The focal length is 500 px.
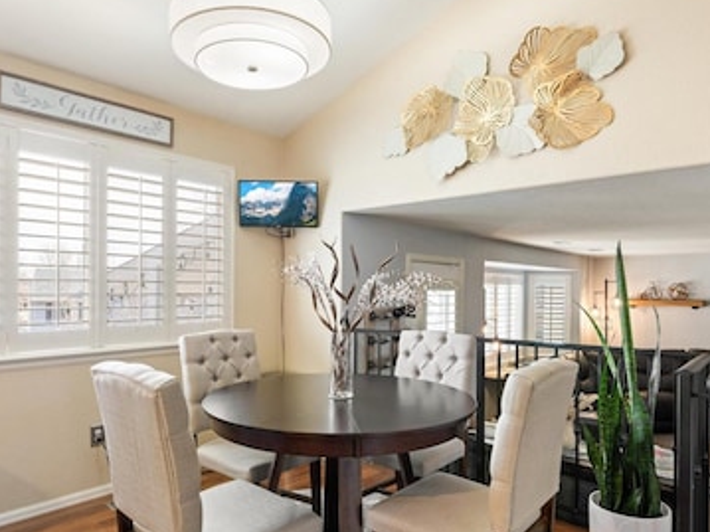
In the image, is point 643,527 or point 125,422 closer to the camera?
point 125,422

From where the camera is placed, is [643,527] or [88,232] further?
[88,232]

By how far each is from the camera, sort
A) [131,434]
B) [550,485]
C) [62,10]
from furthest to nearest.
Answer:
[62,10] > [550,485] > [131,434]

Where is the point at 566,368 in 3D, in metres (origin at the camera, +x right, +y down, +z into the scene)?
(0.71, 0.35, 1.70)

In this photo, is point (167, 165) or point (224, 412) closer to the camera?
point (224, 412)

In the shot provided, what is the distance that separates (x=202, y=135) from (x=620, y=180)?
2.64m

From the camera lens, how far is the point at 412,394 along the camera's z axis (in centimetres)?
223

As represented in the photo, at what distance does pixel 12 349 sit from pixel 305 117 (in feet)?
8.11

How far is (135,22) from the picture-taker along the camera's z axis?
272 centimetres

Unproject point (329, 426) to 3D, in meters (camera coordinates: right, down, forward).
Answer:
(-0.09, 0.55, 1.69)

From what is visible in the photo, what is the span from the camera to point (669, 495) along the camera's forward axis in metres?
2.52

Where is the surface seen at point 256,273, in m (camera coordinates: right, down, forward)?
(-0.77, 0.07, 3.87)

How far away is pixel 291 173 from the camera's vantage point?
4.05 m

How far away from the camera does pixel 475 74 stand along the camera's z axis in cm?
289

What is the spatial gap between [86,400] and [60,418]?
0.16m

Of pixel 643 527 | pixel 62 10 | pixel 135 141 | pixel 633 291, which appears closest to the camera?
pixel 643 527

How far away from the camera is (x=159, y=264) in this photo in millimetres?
3325

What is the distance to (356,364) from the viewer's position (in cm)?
367

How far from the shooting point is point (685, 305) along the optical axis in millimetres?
6503

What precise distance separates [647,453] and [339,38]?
273cm

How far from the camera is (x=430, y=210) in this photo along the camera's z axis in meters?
3.47

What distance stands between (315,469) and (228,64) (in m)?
1.72

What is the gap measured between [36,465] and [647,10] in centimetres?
384
